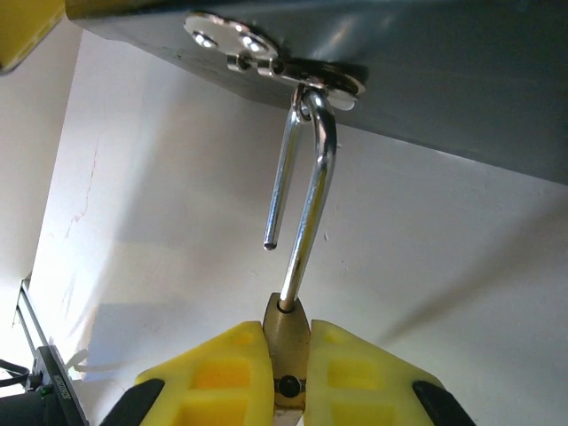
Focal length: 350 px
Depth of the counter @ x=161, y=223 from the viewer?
Looking through the camera, the counter @ x=161, y=223 is about 23.8 cm away.

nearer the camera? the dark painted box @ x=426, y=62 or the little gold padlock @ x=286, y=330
For the dark painted box @ x=426, y=62 versus the little gold padlock @ x=286, y=330, closer to the camera is the dark painted box.

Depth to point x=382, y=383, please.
Point x=382, y=383 appears at a camera distance of 6.2 cm.

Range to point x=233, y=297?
Relative to the camera, point x=233, y=297 sits at a depth of 17.1 cm.

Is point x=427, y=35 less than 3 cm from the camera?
No.

